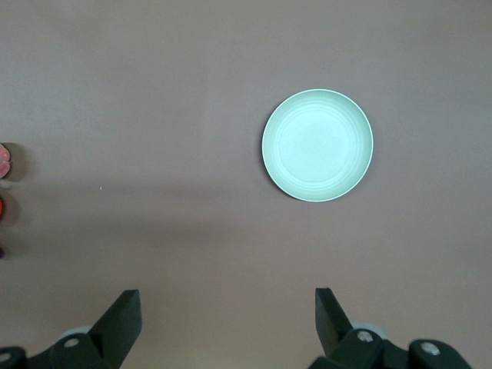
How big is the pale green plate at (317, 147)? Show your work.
Physical size ≈ 22.2 cm
Edges: (317, 89), (317, 201)
Size in the image = 201 - 89 = 112 px
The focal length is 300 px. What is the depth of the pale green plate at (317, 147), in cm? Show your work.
Distance from the camera = focal length × physical size / size in the image = 300 × 22.2 / 112 = 59.5 cm
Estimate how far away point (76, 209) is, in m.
0.624
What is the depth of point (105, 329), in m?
0.114
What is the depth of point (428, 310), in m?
0.656
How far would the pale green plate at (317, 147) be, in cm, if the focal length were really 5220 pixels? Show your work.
Distance from the camera = focal length × physical size / size in the image = 5220 × 22.2 / 112 = 1034.7 cm
